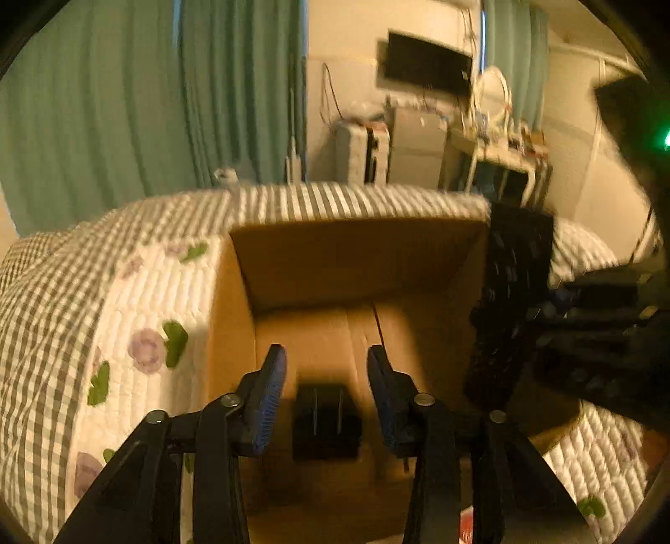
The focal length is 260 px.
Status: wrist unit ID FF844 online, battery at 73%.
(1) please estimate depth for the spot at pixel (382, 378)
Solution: 9.0cm
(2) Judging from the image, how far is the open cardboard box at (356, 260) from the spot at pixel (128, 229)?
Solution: 35.8cm
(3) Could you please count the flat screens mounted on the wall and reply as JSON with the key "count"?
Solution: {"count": 1}
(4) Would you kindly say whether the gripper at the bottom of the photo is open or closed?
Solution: It is open.
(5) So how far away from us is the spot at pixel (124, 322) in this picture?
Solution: 20.8cm
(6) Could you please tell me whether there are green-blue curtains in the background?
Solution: Yes, there are.
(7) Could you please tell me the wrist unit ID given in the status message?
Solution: The wrist unit ID is FF844.
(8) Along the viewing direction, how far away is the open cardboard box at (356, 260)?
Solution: 20.6cm
